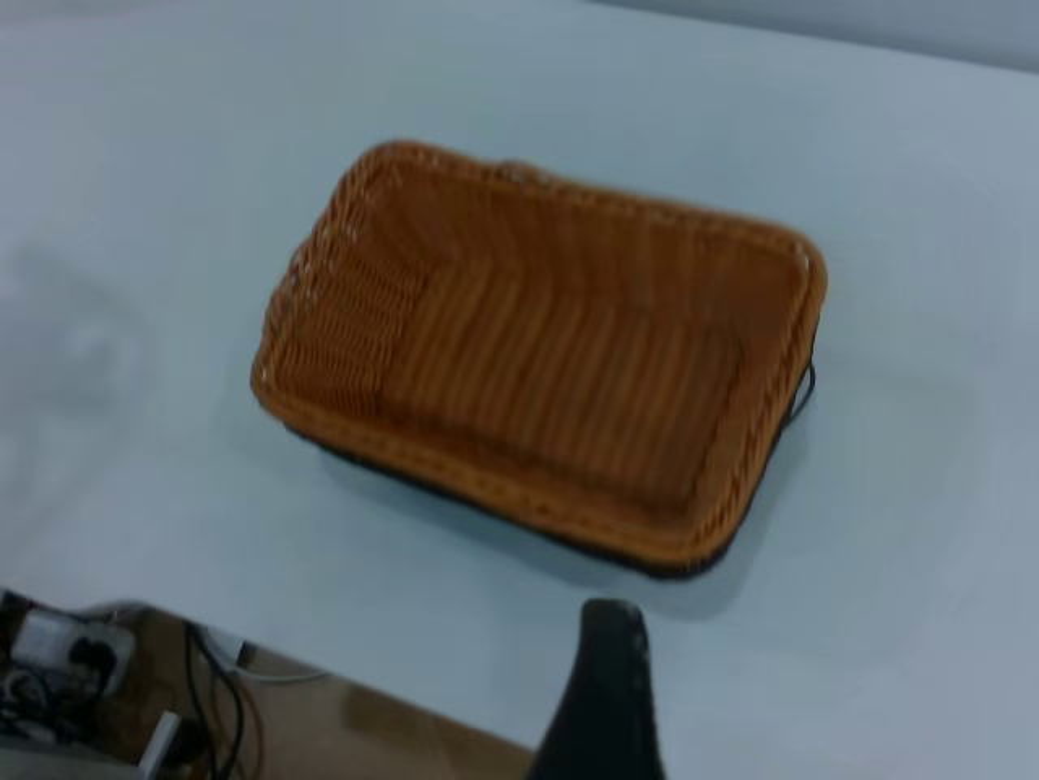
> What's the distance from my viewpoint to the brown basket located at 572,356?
It's 0.648 metres away.
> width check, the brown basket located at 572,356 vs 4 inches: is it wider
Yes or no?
yes
